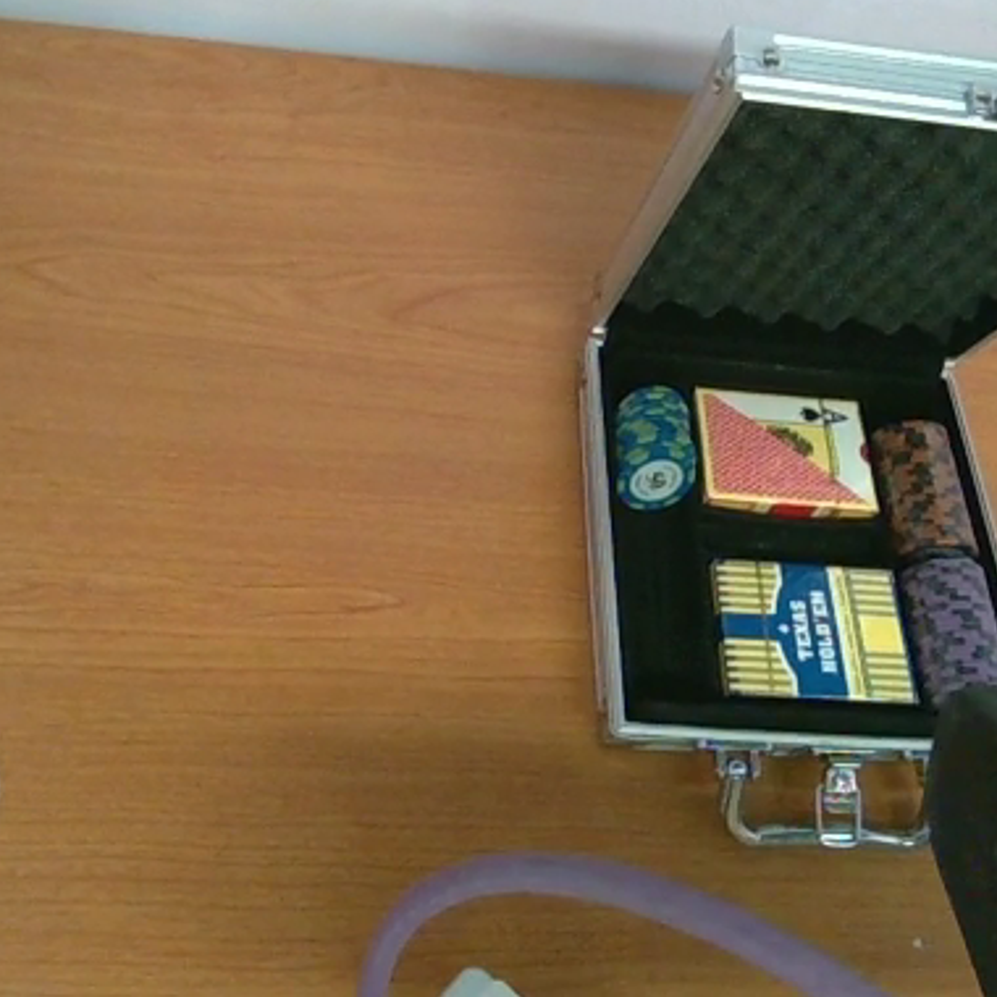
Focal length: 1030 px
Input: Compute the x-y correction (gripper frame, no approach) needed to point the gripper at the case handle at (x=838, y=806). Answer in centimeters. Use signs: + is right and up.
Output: (16.6, -28.6)
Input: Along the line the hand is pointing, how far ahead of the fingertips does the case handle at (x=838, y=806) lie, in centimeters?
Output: 25.5
